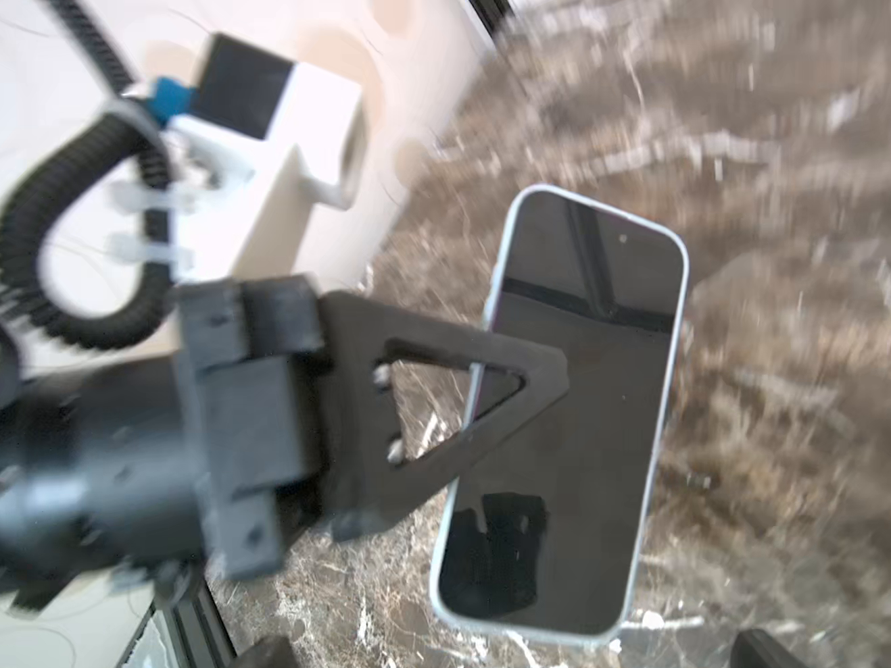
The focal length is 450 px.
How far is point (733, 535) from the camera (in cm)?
21.9
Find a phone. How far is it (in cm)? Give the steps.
Location: (543, 521)
Endpoints: (520, 632), (606, 205)
Apparent size = √((606 - 520)² + (632 - 205)²) = 436 px
Actual size ≈ 15.0 cm
Distance from the camera = focal length × actual size / apparent size = 450 × 15.0 / 436 = 15.5 cm
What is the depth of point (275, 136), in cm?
13.4
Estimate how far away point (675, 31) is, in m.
0.377
